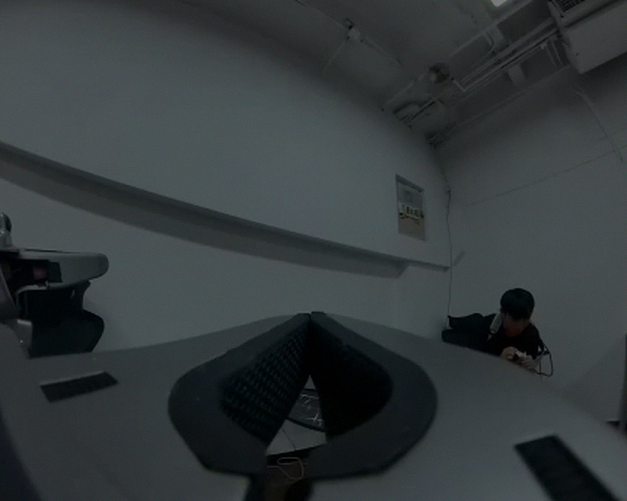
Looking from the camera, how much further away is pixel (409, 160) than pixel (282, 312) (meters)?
roughly 0.70 m
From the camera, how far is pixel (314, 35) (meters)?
roughly 1.30 m
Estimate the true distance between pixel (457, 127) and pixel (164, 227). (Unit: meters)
roughly 2.97 m
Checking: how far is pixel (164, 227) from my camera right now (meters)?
roughly 1.02 m
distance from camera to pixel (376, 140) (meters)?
roughly 1.80 m
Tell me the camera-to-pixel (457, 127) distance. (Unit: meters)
roughly 2.04 m
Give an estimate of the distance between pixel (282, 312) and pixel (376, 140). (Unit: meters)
roughly 1.64 m
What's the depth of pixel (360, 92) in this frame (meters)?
roughly 1.81 m
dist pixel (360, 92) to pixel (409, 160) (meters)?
roughly 0.86 m
